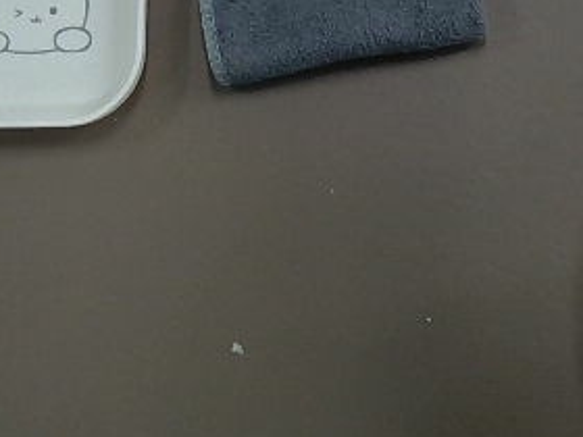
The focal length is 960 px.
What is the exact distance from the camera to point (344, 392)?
41.5 centimetres

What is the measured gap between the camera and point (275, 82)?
0.427m

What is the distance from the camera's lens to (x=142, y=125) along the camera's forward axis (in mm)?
440

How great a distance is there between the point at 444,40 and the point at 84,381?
0.217 meters

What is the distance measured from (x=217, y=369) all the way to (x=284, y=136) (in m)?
0.105

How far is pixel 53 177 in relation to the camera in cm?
44.9

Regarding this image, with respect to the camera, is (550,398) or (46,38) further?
(46,38)

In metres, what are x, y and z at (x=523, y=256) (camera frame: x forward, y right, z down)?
(0.399, 0.097, 0.016)

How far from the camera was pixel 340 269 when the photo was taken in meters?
0.417

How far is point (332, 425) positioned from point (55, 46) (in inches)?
8.35

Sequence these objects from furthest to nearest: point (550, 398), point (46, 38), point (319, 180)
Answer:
point (46, 38)
point (319, 180)
point (550, 398)

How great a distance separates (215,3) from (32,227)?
0.433 ft

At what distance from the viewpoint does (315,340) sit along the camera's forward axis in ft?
1.373

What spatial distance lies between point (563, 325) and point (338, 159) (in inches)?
4.63

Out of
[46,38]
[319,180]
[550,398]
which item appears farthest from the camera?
[46,38]

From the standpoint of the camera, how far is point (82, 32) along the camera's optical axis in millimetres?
447

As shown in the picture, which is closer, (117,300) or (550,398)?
(550,398)

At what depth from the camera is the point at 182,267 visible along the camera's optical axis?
1.422ft

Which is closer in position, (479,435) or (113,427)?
(479,435)

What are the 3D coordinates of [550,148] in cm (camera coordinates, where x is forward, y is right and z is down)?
(39.8, 10.9, -2.9)

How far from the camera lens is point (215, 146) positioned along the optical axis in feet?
1.417

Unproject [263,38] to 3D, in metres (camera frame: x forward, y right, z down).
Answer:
(0.418, -0.012, -0.079)

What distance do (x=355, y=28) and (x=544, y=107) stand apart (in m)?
0.088
